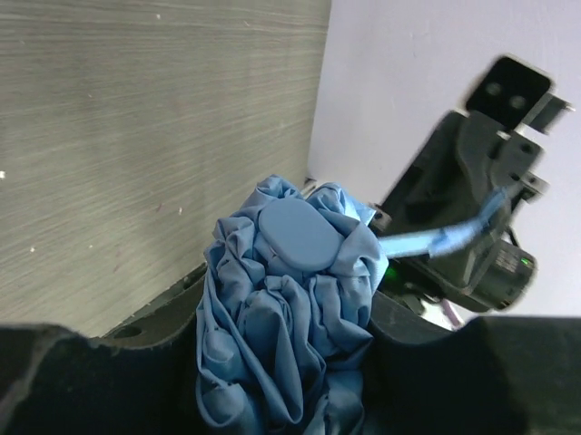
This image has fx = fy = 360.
Judging by depth only, is the surface at (286, 60) nearer to the viewer than the surface at (420, 395)?
A. Yes B. No
=> B
From the camera, how far is the surface at (62, 194)?
A. 27 cm B. 15 cm
=> A
I'd like the distance from the camera to the surface at (429, 391).
A. 8 cm B. 5 cm C. 3 cm D. 13 cm
=> B
the surface at (248, 96) further from lens than the surface at (53, 216)
A. No B. Yes
=> B
i need the depth for the surface at (78, 177)
A. 17 cm B. 6 cm C. 10 cm D. 28 cm
=> D
Checking: how far is the surface at (53, 216) from the surface at (62, 194)?
A. 2 cm B. 3 cm
=> A
I'm wondering how far the surface at (286, 60) is from the surface at (429, 391).
A. 52 cm B. 204 cm C. 103 cm D. 26 cm
=> A
